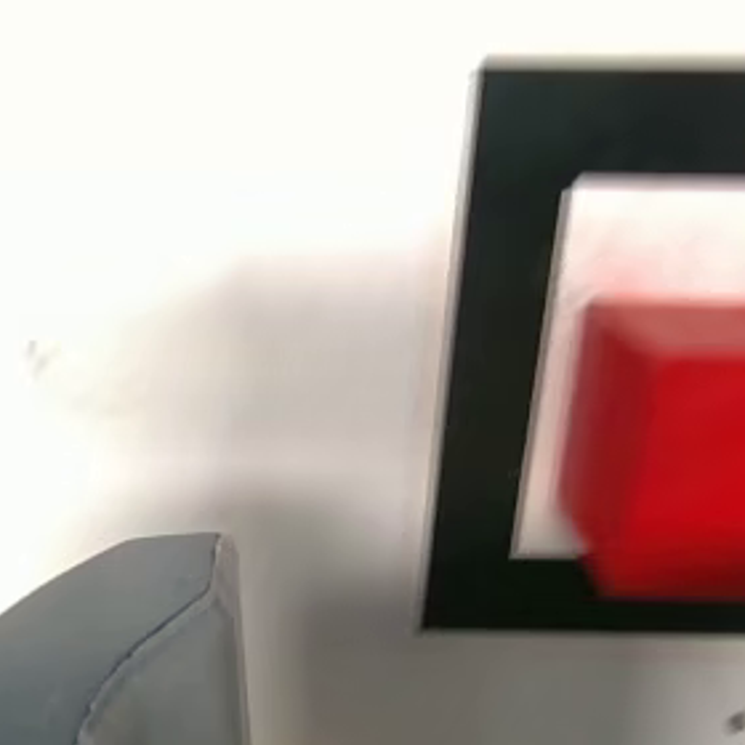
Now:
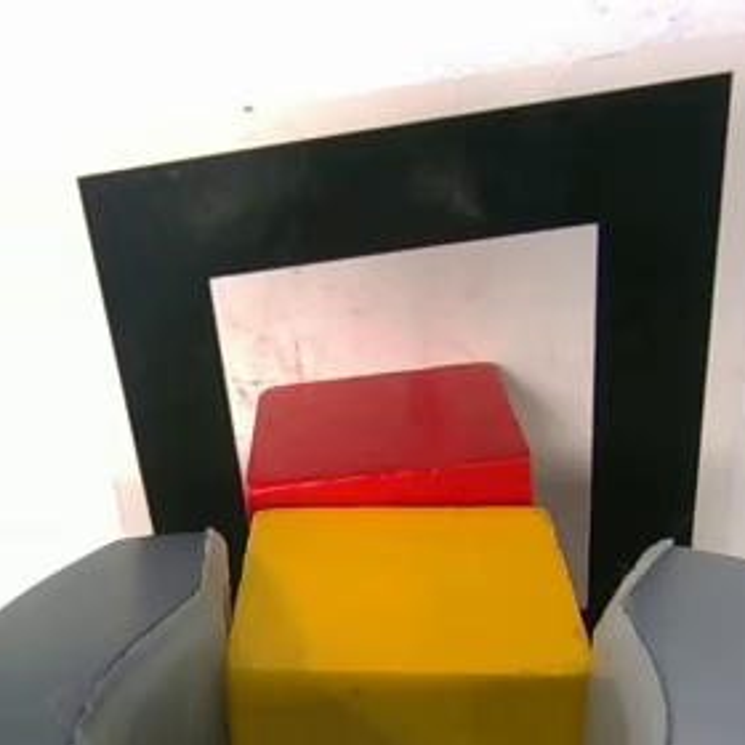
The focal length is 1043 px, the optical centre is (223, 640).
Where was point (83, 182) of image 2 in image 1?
[485, 63]
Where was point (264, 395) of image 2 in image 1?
[594, 299]
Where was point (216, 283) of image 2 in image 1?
[579, 185]
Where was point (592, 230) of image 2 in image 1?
out of view
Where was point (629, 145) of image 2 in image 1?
out of view
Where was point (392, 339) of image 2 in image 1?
[721, 266]
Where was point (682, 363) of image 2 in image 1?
out of view
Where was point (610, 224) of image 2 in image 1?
out of view
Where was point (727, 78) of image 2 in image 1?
out of view
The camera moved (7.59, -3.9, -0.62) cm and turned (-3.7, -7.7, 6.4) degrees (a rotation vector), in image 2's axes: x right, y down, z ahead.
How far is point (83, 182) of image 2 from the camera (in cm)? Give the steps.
In image 1: (485, 63)
Lens distortion: small
Without the rotation = (485, 63) rotated by (3.7, 7.7, -6.4) degrees = (577, -91)
Disparity in x = 577 − 83 = 494 px
Pixels from centre = 577 − 223 = 354 px
Depth = (focal length × move right − pixels from centre × move ahead) / disparity = (1043 × 7.59 − 354 × (-0.62)) / 494 = (7916.37 − (-219.48)) / 494 = 8135.85 / 494 = 16.5 cm
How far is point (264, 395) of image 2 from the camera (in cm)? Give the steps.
In image 1: (594, 299)
Lens distortion: small
Without the rotation = (594, 299) rotated by (3.7, 7.7, -6.4) degrees = (724, 149)
Disparity in x = 724 − 264 = 460 px
Pixels from centre = 724 − 223 = 501 px
Depth = (focal length × move right − pixels from centre × move ahead) / disparity = (1043 × 7.59 − 501 × (-0.62)) / 460 = (7916.37 − (-310.62)) / 460 = 8226.99 / 460 = 17.9 cm
